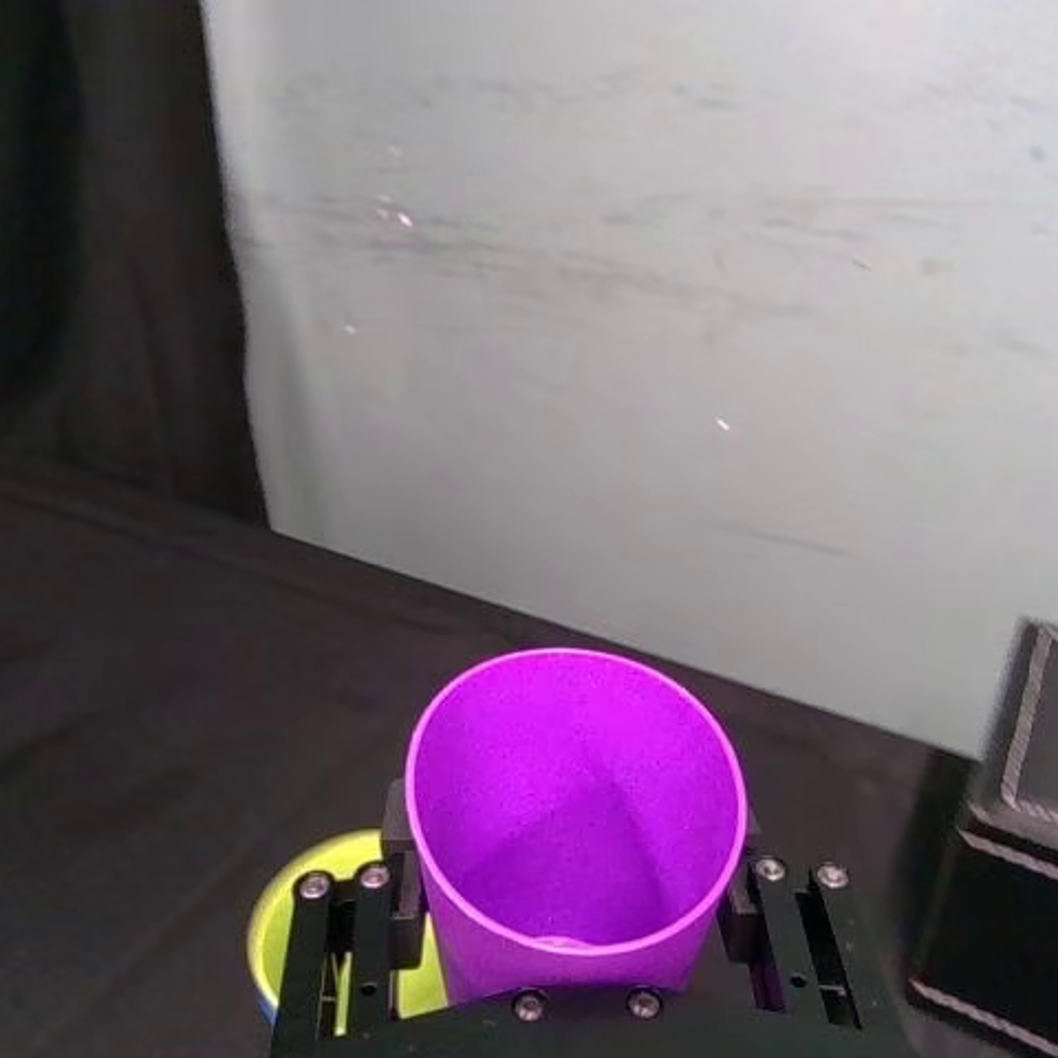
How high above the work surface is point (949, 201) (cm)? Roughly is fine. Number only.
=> 22
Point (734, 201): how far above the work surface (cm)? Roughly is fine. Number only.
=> 21
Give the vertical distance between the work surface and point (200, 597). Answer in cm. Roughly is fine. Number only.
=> 0
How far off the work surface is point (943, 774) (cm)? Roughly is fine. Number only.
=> 0
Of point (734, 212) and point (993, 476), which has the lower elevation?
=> point (993, 476)
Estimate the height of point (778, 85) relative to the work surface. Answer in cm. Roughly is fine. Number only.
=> 29
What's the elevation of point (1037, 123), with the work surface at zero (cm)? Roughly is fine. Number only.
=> 26
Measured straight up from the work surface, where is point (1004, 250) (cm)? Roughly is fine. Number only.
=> 19
